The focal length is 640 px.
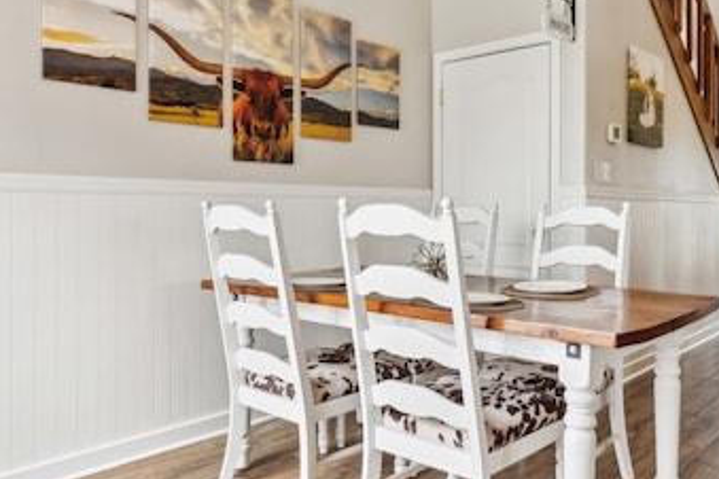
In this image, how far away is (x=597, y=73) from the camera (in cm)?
346

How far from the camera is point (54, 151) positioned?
8.46ft

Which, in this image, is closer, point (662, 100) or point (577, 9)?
point (577, 9)

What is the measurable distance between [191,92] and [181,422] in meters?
1.45

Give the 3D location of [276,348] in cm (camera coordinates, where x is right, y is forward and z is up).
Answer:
(-38, 326, -53)

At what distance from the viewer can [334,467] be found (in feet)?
8.65

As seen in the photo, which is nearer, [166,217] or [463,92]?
[166,217]

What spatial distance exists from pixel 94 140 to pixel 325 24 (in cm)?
136

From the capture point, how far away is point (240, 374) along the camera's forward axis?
2.51 meters

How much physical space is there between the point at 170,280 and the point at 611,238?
2.34 m

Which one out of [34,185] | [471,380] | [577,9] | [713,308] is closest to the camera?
[471,380]

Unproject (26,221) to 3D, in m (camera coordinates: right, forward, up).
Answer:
(-1.19, 2.51, 0.07)

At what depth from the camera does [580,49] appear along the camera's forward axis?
334cm

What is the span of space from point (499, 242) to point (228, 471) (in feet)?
6.51

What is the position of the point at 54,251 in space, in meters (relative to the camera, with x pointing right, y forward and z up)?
(-1.12, 2.58, -0.04)

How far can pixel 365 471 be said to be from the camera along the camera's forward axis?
1.94 meters

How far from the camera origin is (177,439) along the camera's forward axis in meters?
2.95

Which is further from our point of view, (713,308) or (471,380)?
(713,308)

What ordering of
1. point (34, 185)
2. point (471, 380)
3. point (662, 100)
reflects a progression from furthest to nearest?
point (662, 100)
point (34, 185)
point (471, 380)

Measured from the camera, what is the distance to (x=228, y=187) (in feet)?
9.97

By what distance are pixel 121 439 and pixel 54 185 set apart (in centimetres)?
105

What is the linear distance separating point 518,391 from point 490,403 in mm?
145

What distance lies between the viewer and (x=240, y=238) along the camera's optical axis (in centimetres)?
309
